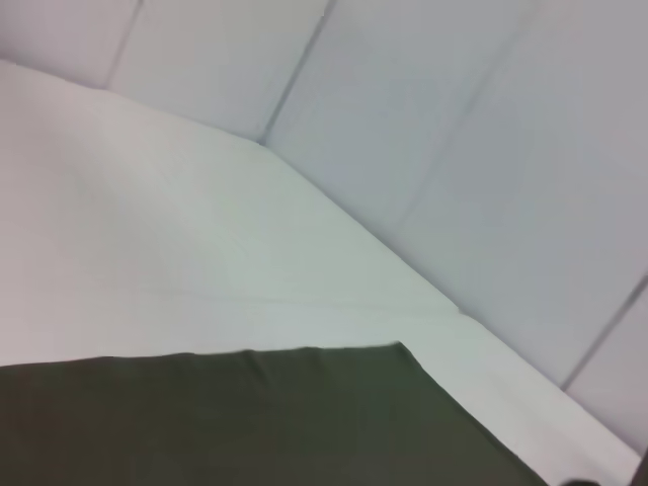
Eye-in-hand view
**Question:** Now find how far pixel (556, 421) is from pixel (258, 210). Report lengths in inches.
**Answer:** 19 inches

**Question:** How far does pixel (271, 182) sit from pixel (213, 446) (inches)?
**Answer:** 29 inches

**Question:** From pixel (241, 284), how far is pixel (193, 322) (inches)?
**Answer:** 5 inches

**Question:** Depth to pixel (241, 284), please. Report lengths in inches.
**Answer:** 25 inches

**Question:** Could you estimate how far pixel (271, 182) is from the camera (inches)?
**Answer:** 43 inches

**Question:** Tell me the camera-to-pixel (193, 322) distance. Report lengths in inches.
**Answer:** 20 inches

